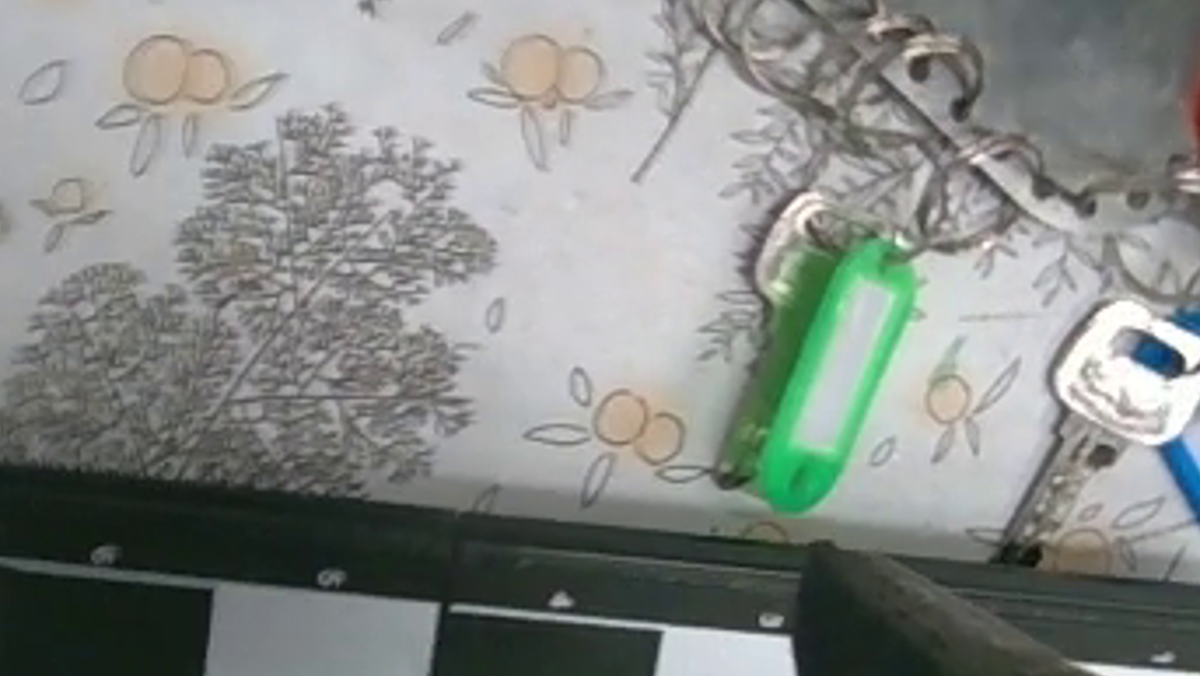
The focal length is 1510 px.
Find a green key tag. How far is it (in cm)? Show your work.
Position in the image: (865, 316)
Edge pixels: (777, 505), (893, 246)
Span in pixels = sqrt((893 - 777)**2 + (505 - 246)**2) = 284 px
Actual span ~ 4.7 cm
Distance = focal length * actual span / span in pixels = 1510 * 4.7 / 284 = 25.0 cm
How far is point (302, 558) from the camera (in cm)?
23.8
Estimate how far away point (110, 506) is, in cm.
23.3
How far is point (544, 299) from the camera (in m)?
0.25
